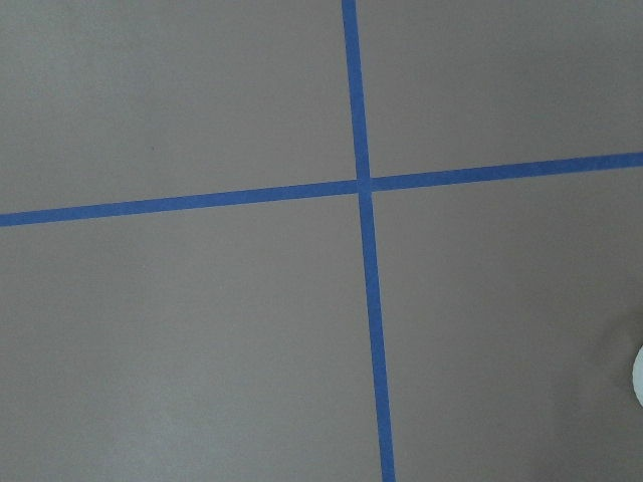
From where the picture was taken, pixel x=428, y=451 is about 34.7 cm away.
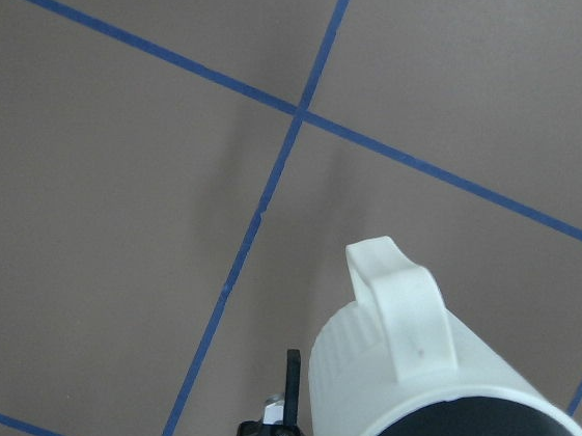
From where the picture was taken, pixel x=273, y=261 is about 47.9 cm away.
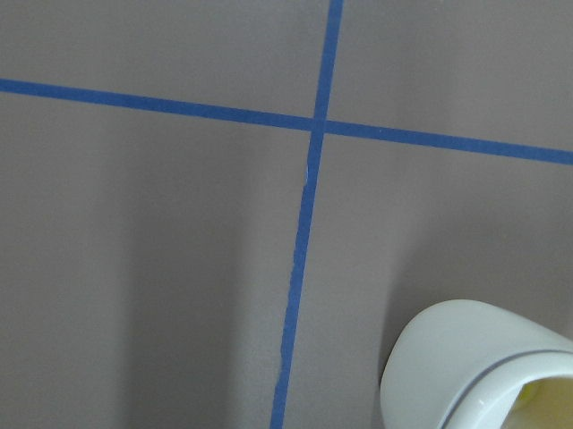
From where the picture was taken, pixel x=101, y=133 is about 32.0 cm away.
